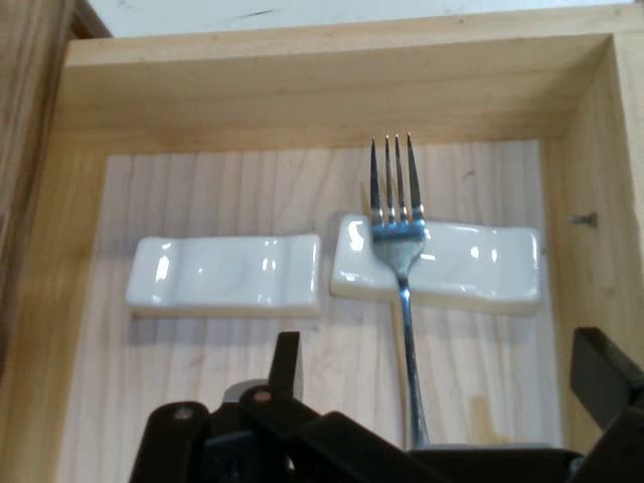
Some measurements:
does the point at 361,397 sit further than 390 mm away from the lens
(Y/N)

N.

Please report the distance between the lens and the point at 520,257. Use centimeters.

~30.6 cm.

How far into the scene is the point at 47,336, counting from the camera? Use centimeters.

~34.7 cm.

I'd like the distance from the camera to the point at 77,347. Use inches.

~13.5 in.

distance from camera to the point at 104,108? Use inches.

~12.9 in.

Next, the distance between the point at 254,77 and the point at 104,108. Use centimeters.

~8.9 cm.

